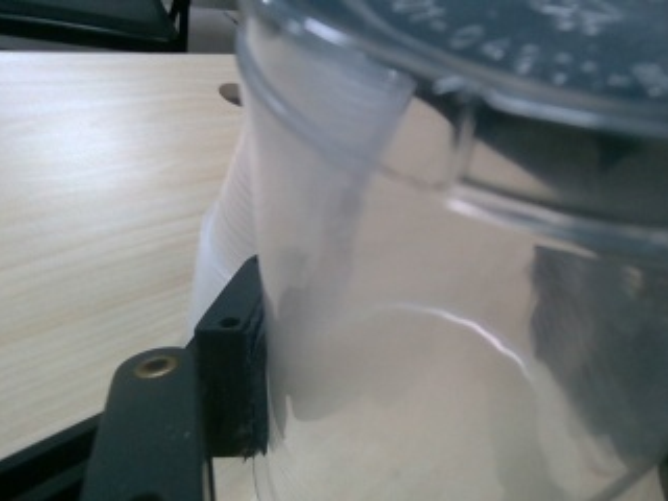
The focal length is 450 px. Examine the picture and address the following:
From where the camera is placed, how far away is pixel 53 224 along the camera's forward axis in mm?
292

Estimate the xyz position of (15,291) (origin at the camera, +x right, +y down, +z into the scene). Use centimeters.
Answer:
(-16.9, 2.2, 25.5)

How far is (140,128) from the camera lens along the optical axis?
0.39 meters

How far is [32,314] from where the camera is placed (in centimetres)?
24.9

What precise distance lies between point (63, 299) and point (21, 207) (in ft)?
0.25

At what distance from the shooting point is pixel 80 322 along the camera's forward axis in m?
0.25

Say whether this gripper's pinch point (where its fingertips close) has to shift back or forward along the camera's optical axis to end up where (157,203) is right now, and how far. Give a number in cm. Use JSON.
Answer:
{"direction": "forward", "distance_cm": 22.0}

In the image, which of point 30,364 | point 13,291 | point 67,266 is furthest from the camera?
point 67,266

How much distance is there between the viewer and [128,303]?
27.0 cm

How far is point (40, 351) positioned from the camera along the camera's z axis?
23.7 cm

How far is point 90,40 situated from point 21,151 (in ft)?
2.61

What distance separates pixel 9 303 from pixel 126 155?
0.485 ft

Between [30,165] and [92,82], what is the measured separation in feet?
0.41

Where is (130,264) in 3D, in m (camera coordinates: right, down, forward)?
(-0.125, 0.008, 0.290)

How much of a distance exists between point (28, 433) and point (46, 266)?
9.8 centimetres

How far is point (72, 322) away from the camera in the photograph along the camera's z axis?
0.25 meters

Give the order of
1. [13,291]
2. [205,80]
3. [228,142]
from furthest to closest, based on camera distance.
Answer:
[205,80] > [228,142] > [13,291]

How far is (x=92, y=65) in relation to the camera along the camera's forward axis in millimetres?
426

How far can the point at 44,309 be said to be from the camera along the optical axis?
25.3 centimetres

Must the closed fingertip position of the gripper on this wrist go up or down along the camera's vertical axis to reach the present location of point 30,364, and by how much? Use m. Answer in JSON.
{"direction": "down", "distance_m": 0.048}

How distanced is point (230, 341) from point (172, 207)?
28.1 centimetres

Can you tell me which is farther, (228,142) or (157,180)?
(228,142)

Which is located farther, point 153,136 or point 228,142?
point 228,142

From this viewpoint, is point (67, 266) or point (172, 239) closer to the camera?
point (67, 266)

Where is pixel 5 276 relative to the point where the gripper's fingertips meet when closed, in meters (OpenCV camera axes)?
(-0.196, 0.007, 0.147)

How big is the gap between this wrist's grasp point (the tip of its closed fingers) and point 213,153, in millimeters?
320

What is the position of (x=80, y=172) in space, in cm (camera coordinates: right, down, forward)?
(-17.6, -5.5, 33.0)
